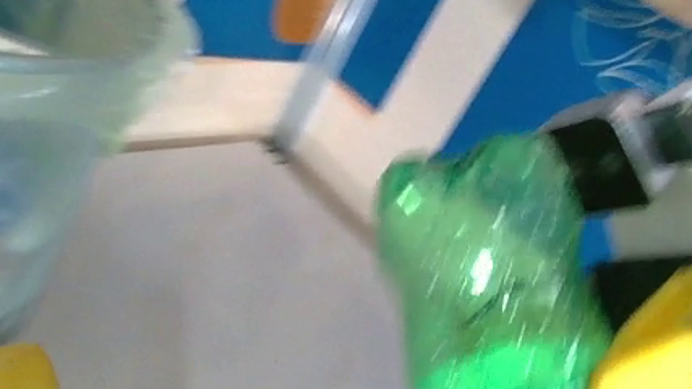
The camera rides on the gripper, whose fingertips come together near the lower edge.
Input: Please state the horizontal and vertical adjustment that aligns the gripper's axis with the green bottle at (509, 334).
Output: right: 3.6 cm, down: 4.5 cm
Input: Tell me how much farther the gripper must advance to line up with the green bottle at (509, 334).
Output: 5.7 cm
